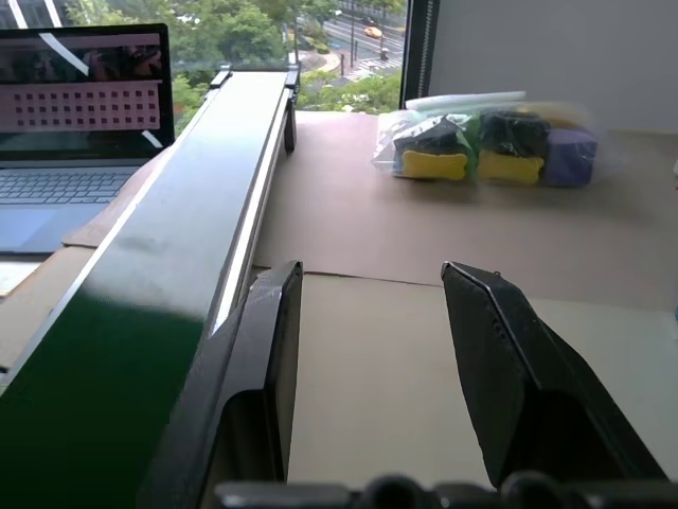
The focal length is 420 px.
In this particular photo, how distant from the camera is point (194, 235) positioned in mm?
265

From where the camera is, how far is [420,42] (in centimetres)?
74.3

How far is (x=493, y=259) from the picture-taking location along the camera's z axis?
0.367m

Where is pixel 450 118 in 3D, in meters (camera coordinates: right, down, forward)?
(0.123, -0.153, 0.456)

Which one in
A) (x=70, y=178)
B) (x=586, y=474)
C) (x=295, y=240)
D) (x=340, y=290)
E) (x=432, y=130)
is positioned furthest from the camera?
(x=70, y=178)

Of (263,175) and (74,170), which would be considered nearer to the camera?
(263,175)

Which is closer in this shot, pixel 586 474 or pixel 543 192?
pixel 586 474

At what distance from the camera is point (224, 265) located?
243 millimetres

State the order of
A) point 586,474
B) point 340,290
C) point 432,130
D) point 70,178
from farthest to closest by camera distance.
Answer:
point 70,178
point 432,130
point 340,290
point 586,474

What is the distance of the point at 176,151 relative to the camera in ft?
1.211

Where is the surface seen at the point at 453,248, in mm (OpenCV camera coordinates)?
(104, -7, 379)

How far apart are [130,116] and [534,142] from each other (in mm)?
566

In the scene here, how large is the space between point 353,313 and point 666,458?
20.1cm

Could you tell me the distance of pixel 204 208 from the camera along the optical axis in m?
0.291

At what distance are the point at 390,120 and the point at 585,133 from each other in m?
0.223

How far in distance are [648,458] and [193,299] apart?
0.202 meters

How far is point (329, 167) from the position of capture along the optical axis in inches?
20.05

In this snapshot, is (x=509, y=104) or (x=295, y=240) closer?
(x=295, y=240)

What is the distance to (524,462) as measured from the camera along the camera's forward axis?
0.220 ft

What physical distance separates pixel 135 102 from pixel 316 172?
13.31 inches

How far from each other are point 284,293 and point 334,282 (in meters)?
0.262

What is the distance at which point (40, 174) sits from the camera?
23.96 inches

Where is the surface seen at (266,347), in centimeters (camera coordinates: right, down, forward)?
(-1.1, 1.4, 6.5)
